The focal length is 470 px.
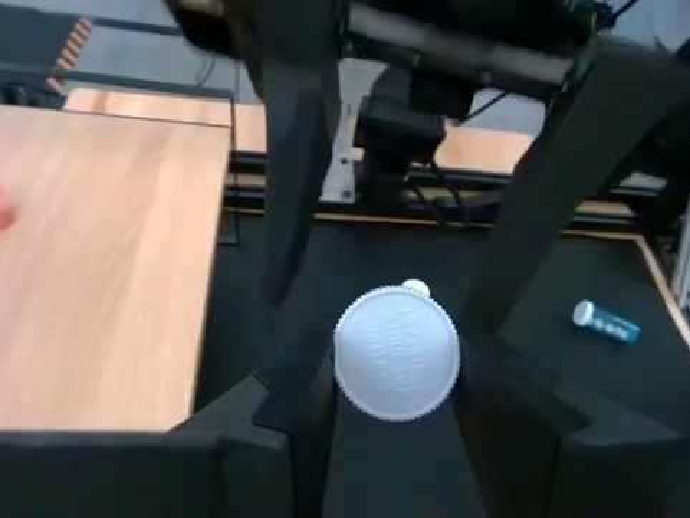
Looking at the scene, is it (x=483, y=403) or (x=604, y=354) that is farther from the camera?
(x=604, y=354)

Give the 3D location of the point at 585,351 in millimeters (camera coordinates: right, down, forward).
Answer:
(257, 99, 492)

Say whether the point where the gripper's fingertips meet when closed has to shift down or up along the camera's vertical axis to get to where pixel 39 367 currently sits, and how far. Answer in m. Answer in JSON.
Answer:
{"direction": "down", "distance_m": 0.040}

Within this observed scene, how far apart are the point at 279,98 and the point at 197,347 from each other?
0.665 ft

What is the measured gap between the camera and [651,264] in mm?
580

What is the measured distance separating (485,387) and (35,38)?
246.3 cm

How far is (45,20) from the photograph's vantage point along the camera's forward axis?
6.607 ft

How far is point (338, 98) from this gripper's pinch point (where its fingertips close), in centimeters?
6.8

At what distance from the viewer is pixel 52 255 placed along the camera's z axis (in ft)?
0.978

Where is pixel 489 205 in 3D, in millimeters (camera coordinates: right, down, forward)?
(174, -65, 560)

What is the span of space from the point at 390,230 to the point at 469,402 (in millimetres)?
463

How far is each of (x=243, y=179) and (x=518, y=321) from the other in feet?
1.139

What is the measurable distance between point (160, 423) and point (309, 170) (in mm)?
198

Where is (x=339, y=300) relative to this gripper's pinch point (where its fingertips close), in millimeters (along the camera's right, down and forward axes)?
(-16, 22, 375)

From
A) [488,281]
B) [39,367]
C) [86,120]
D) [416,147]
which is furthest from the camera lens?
[416,147]

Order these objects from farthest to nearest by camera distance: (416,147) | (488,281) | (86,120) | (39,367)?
(416,147) > (86,120) > (39,367) > (488,281)

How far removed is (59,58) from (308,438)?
2313 mm

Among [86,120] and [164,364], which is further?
[86,120]

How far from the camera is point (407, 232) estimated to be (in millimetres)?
549

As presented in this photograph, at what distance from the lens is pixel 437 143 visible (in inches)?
18.48

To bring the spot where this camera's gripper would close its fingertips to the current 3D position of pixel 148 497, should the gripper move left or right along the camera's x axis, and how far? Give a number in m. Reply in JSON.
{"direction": "left", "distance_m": 0.026}

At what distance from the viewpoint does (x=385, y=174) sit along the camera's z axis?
523 mm

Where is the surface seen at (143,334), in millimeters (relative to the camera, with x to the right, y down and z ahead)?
(-121, 45, 278)

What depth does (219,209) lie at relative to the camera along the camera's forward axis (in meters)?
0.343

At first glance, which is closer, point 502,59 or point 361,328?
point 361,328

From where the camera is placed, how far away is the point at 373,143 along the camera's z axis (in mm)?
493

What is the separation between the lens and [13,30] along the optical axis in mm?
1939
